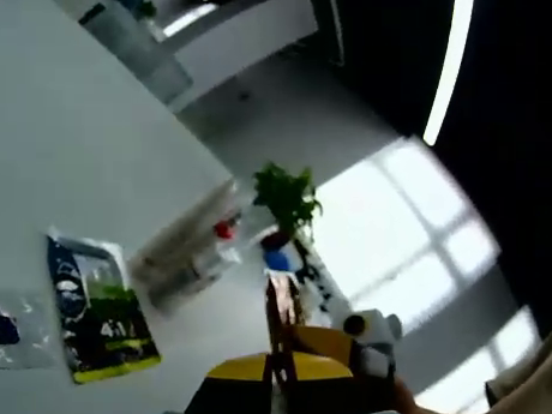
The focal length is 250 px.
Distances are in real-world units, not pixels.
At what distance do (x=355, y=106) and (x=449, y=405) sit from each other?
356.8 centimetres

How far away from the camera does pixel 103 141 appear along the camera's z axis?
1.304 ft

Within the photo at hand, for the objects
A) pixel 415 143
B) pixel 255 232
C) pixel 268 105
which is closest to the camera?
pixel 255 232

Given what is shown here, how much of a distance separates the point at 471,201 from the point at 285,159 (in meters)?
2.177

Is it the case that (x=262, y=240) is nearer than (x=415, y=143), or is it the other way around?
(x=262, y=240)

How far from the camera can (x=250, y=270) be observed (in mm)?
765

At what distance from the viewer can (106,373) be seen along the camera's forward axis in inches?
6.01

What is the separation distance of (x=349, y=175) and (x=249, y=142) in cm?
120.9

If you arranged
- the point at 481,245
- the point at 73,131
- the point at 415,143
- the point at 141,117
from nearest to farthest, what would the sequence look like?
the point at 73,131, the point at 141,117, the point at 481,245, the point at 415,143

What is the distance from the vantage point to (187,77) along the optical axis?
1.745 metres

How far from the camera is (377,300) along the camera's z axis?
2.182 metres

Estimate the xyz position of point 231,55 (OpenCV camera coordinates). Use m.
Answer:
(-0.470, -1.664, 2.395)

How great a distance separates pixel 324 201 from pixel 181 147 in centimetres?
188.1

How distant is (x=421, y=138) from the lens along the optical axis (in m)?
2.595

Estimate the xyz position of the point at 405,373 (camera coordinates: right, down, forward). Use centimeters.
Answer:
(127.1, 154.7, 183.3)

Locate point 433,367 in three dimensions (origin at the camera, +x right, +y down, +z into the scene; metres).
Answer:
(1.583, 1.501, 1.773)

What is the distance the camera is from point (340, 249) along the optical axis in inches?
94.77

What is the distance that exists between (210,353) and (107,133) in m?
0.459

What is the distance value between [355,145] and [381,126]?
1.448 ft

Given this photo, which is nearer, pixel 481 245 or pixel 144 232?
pixel 144 232

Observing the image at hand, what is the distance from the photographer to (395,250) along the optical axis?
228.4cm

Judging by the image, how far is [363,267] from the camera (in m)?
2.312

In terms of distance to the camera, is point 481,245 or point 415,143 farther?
point 415,143
